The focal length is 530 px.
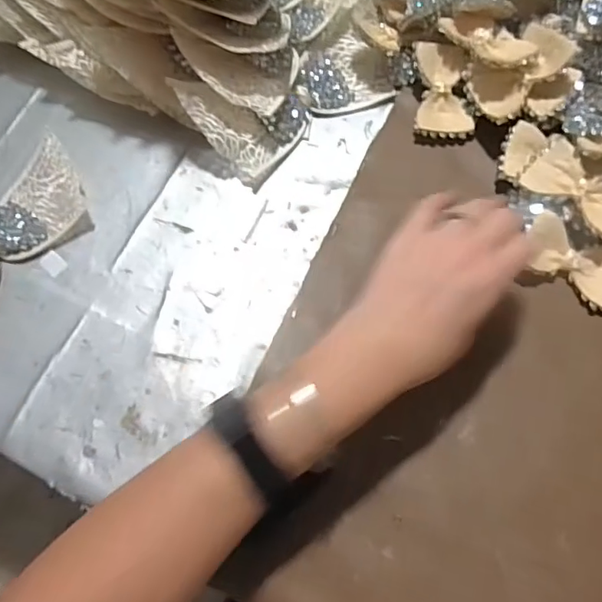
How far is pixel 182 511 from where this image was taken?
10.69 inches

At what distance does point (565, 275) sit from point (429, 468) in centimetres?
18.3

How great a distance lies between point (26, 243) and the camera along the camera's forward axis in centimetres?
45.0

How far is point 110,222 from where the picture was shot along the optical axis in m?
0.461

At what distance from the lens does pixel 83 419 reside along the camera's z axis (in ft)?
1.320

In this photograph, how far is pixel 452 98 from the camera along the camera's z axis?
460mm

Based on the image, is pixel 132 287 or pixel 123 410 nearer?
pixel 123 410

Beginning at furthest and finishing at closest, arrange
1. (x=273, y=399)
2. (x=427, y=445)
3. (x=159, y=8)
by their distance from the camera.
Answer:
(x=159, y=8)
(x=427, y=445)
(x=273, y=399)

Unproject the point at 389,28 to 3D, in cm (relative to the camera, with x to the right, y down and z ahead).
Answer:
(8.1, -25.0, 47.8)

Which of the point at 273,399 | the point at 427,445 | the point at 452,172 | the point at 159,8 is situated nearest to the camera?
the point at 273,399

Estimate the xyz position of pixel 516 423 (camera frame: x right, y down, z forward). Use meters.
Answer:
(0.151, 0.086, 0.372)

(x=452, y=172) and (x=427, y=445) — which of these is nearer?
(x=427, y=445)

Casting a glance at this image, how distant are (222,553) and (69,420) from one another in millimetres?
182

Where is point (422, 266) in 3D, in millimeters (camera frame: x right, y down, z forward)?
(73, -21, 314)

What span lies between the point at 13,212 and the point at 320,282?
0.271 meters

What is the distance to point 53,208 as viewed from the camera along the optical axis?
1.533 feet

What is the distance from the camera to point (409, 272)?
1.026 feet

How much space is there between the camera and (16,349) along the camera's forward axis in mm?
425

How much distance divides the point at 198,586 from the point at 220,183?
1.032 feet

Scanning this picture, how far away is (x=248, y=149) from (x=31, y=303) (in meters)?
0.219

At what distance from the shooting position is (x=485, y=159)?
45.5cm

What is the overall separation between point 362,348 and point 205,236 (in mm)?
207
